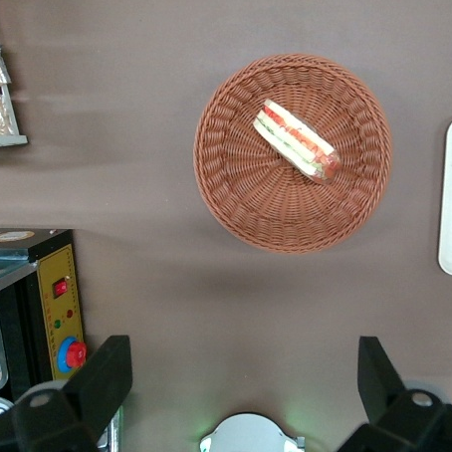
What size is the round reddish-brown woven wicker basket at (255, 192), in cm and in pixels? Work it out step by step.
Real size ≈ 28.8 cm
Opposite edges: (292, 55), (292, 252)
Size in pixels = 252 − 55 = 197 px
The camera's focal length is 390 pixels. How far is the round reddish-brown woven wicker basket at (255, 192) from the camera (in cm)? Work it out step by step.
Depth = focal length × real size / size in pixels = 390 × 28.8 / 197 = 57.0 cm
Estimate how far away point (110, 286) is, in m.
0.687
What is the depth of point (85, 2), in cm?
58.4
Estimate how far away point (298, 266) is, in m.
0.665
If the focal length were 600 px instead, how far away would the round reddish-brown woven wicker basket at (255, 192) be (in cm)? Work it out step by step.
Depth = focal length × real size / size in pixels = 600 × 28.8 / 197 = 87.7 cm
